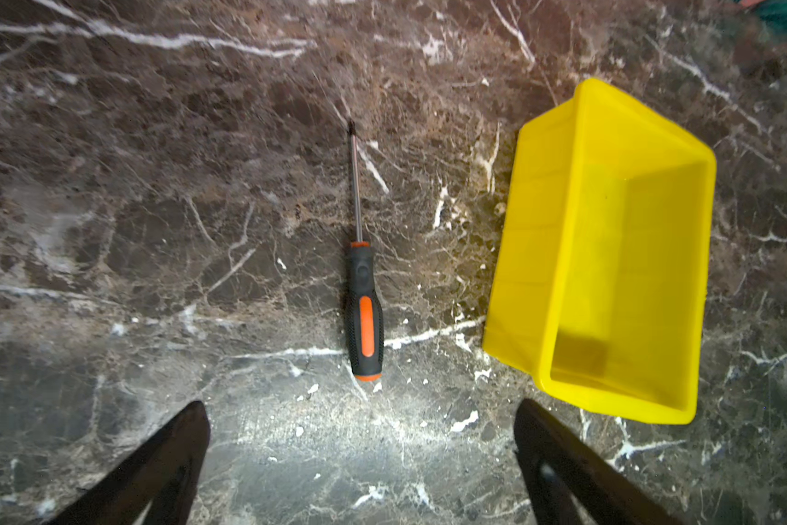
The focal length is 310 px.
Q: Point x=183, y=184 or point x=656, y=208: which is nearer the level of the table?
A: point x=183, y=184
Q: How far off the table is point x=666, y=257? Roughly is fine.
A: 5 cm
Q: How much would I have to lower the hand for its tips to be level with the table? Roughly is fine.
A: 16 cm
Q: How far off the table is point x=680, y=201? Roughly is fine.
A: 6 cm
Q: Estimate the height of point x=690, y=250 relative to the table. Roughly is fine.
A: 7 cm
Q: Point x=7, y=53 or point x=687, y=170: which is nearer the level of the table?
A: point x=7, y=53
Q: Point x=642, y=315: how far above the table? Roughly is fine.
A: 4 cm
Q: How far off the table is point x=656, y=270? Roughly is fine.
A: 4 cm
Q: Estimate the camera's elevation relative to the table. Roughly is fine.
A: 25 cm
